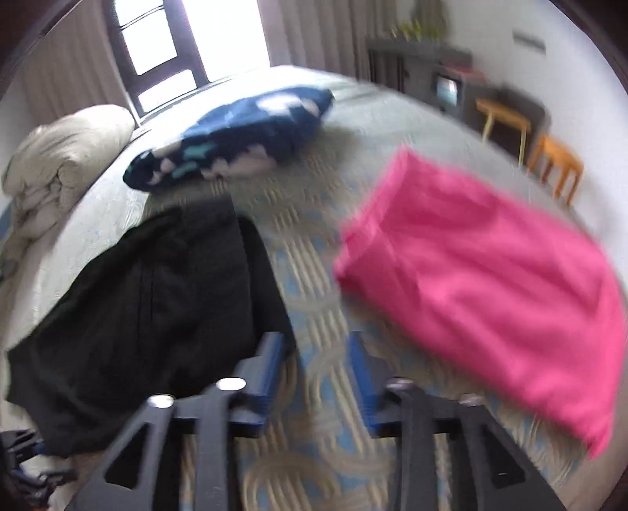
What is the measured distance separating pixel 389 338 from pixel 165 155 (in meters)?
0.349

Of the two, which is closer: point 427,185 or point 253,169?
point 427,185

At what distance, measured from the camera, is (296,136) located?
0.818 ft

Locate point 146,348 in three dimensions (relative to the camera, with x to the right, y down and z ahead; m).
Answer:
(-0.141, 0.060, 0.160)

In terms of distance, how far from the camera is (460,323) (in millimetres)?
131

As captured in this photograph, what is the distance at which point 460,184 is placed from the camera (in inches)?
7.15

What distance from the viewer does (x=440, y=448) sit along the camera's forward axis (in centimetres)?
10.7

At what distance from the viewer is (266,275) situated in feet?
0.642

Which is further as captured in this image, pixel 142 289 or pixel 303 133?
pixel 303 133

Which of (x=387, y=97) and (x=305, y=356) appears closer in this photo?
(x=305, y=356)

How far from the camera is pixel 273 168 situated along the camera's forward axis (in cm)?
29.6

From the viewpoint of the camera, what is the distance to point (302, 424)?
13.4cm

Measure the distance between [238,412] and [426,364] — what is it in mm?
123

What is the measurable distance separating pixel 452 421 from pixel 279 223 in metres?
0.217

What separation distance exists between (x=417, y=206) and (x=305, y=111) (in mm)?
205

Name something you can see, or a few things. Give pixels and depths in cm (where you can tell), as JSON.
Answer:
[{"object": "blue patterned blanket", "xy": [236, 138], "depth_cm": 24.9}, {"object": "cream duvet", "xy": [59, 157]}, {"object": "folded pink garment", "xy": [483, 299], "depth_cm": 13.7}]

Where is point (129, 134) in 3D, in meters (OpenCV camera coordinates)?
(-0.905, -0.696, 0.762)

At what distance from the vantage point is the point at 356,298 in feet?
0.579
